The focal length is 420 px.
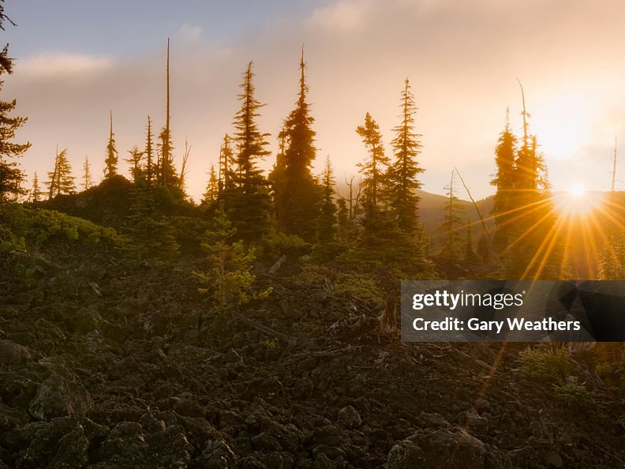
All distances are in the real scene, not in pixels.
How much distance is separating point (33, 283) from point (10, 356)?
598 cm

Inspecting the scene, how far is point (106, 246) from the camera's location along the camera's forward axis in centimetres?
2219

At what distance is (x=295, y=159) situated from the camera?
33588 millimetres

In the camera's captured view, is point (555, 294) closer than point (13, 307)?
No

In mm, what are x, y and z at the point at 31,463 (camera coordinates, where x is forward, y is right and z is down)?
(6119, -3918, 3181)

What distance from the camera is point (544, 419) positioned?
8.88 meters

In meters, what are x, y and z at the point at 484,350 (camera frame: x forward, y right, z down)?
(12.23, 4.97, 3.32)

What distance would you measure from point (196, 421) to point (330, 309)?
23.8 feet

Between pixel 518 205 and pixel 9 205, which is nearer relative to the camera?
pixel 9 205

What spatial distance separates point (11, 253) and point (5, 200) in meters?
3.23

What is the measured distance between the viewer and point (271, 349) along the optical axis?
451 inches

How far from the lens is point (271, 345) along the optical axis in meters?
11.6

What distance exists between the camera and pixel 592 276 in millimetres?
34882

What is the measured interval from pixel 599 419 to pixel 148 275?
15.5 metres

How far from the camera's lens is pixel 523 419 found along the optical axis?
8.88 m

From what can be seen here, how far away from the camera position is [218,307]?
44.3 feet

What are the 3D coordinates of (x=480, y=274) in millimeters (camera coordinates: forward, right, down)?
(29479, 11719, 2769)

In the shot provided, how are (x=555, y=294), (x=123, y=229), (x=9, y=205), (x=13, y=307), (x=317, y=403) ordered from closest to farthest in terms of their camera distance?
1. (x=317, y=403)
2. (x=13, y=307)
3. (x=555, y=294)
4. (x=9, y=205)
5. (x=123, y=229)

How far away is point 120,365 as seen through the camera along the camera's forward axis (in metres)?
9.91

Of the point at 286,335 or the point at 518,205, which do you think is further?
the point at 518,205

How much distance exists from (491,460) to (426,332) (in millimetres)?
6095

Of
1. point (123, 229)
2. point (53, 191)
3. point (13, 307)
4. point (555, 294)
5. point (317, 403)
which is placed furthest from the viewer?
point (53, 191)

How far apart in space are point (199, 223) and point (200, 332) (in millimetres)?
13997
